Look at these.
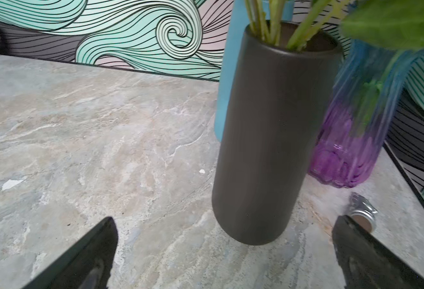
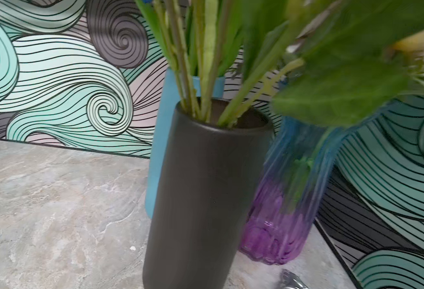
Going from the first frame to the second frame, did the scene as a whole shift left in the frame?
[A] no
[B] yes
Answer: B
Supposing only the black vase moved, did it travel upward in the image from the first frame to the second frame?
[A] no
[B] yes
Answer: A
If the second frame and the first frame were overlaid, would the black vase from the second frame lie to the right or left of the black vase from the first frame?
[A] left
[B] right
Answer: A
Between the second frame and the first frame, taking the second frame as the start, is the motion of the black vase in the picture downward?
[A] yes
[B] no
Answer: B
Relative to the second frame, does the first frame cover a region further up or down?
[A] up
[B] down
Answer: B
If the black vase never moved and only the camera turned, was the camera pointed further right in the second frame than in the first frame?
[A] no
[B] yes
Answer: B
